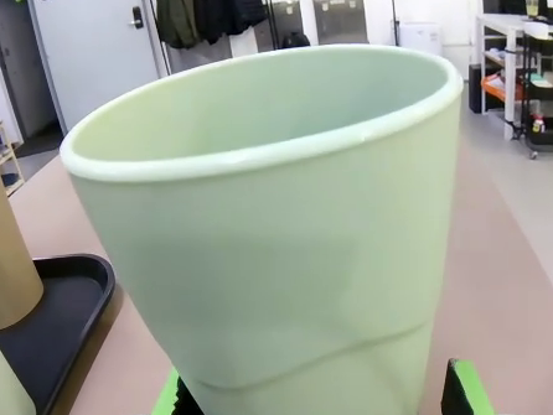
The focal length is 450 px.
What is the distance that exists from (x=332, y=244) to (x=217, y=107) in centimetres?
6.7

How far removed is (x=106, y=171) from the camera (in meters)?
0.066

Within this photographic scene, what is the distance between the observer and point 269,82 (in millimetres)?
120

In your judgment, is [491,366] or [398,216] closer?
[398,216]

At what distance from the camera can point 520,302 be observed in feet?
0.751

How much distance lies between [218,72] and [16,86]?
5573mm

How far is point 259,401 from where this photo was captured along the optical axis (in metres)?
0.084

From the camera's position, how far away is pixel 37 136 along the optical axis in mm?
4742

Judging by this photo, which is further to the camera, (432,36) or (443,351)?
(432,36)

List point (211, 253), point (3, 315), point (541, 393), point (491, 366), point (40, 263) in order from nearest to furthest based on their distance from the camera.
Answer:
point (211, 253)
point (541, 393)
point (491, 366)
point (3, 315)
point (40, 263)

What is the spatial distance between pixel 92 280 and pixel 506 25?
2745 mm

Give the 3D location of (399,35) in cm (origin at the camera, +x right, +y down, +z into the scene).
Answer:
(98.5, -143.5, 341.9)

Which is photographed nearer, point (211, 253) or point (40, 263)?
point (211, 253)

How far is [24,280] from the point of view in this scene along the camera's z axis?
300 millimetres

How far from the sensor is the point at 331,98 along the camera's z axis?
0.117 meters

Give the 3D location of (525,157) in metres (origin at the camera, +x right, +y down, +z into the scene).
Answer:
(1.378, -0.302, 2.234)

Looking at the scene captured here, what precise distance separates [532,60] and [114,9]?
11.118 feet

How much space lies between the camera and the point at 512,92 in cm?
233.2

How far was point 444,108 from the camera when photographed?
6.7 centimetres

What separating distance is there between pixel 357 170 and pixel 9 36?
5.727 m

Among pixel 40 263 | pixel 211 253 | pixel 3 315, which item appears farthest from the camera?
pixel 40 263

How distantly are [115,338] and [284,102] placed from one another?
211 millimetres

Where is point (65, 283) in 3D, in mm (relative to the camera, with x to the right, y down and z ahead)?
(-171, 57, 330)
